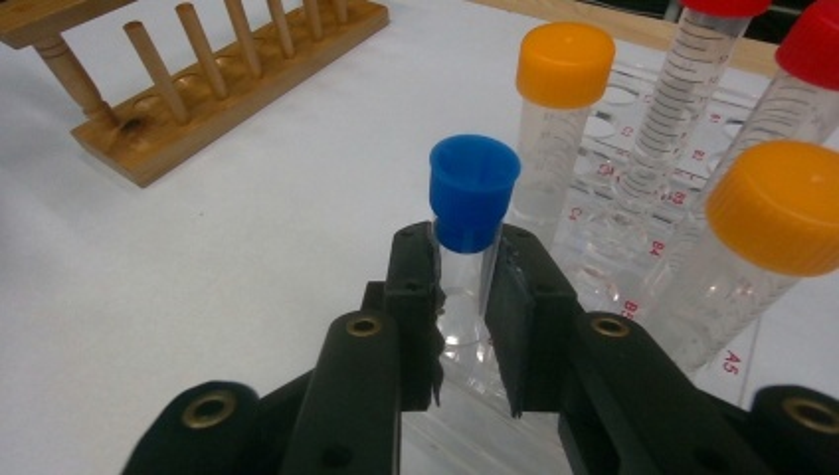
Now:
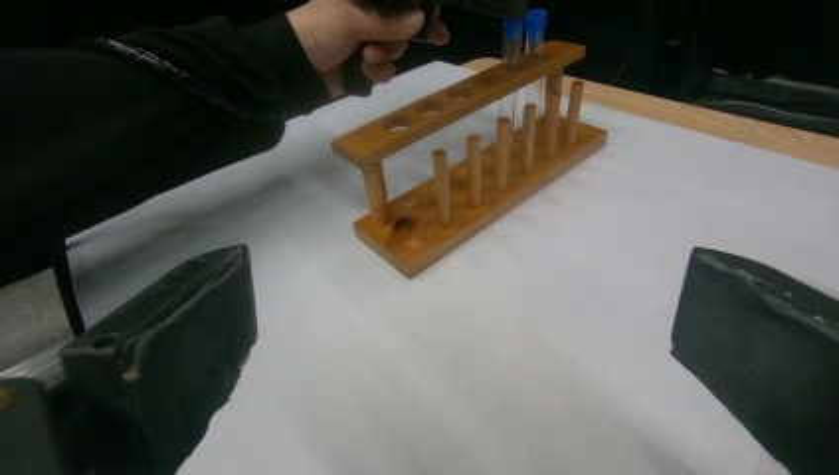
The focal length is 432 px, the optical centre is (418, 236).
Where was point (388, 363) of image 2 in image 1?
[99, 283]
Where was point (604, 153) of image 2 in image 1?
[386, 32]
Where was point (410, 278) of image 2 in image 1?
[143, 186]
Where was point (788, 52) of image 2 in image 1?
out of view
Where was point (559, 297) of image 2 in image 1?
[307, 185]
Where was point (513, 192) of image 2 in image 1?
[271, 79]
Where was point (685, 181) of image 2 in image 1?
[460, 55]
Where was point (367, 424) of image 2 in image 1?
[59, 355]
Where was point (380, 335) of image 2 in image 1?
[95, 254]
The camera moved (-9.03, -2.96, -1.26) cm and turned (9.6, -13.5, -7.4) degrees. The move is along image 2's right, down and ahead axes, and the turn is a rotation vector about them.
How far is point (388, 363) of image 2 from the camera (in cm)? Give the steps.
Same point in image 1: (99, 283)
Lens distortion: small
Corrected for the turn = (99, 283) rotated by (-9.6, 13.5, 7.4) degrees = (223, 316)
Shift in x = 223 - 388 = -165 px
Pixels from centre = 223 - 418 = -195 px
Depth = (focal length * move right - pixels from centre * move ahead) / shift = (432 * (-9.03) - (-195) * (-1.26)) / (-165) = (-3900.96 - 245.7) / (-165) = -4146.66 / (-165) = 25.1 cm
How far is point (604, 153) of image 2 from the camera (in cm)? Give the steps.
Same point in image 1: (386, 32)
Lens distortion: small
Corrected for the turn = (386, 32) rotated by (-9.6, 13.5, 7.4) degrees = (508, 116)
Shift in x = 508 - 604 = -96 px
Pixels from centre = 508 - 418 = 90 px
Depth = (focal length * move right - pixels from centre * move ahead) / shift = (432 * (-9.03) - 90 * (-1.26)) / (-96) = (-3900.96 - (-113.4)) / (-96) = -3787.56 / (-96) = 39.5 cm
